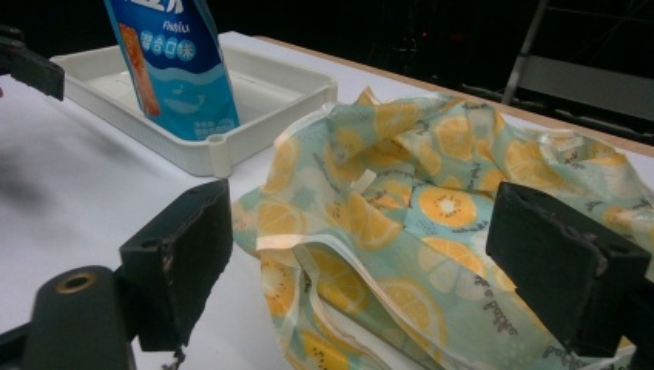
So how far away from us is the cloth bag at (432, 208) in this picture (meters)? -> 0.265m
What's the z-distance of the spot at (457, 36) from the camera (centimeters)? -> 163.4cm
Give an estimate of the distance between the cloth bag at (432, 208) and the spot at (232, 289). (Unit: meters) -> 0.161m
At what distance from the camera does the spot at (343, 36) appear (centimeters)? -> 144.3cm
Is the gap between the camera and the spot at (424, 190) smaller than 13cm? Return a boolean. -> false
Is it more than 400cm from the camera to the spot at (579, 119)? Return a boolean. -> false
